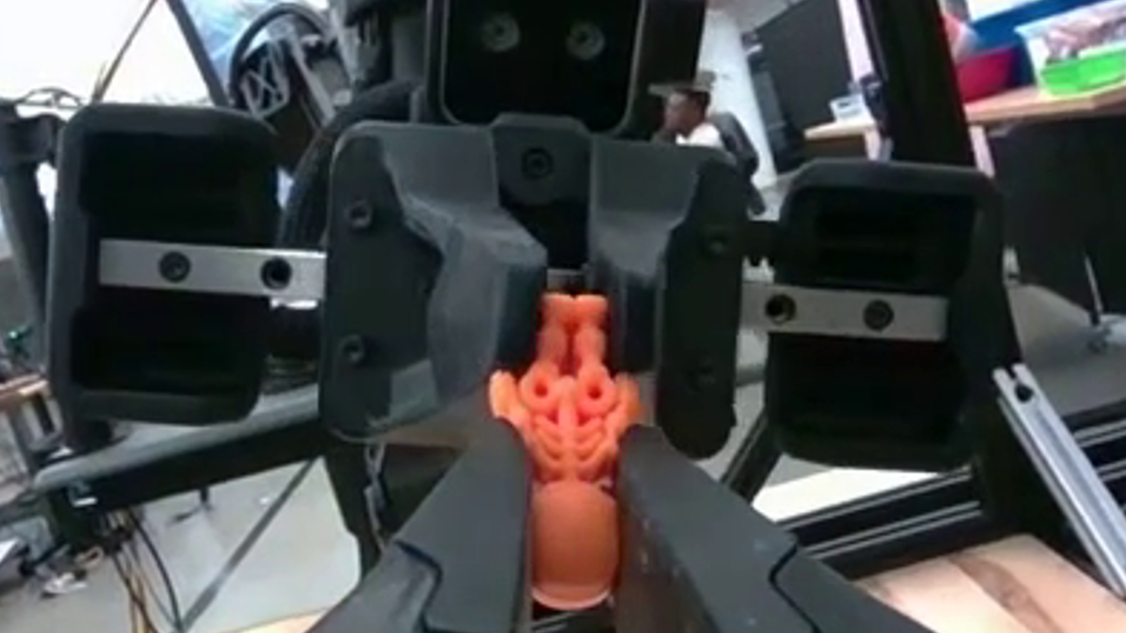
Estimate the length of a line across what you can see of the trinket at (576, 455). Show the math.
Real size ≈ 3.5 cm
Opposite edges: (541, 300), (608, 596)
Apparent size = √((608 − 541)² + (596 − 300)²) = 303 px
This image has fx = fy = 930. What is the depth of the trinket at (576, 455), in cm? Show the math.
Distance from the camera = focal length × real size / apparent size = 930 × 3.5 / 303 = 10.7 cm
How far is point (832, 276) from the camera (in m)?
0.194
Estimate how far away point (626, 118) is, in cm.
20.7
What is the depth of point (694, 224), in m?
0.167
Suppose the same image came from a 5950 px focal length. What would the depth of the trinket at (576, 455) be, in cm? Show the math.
Distance from the camera = focal length × real size / apparent size = 5950 × 3.5 / 303 = 68.7 cm
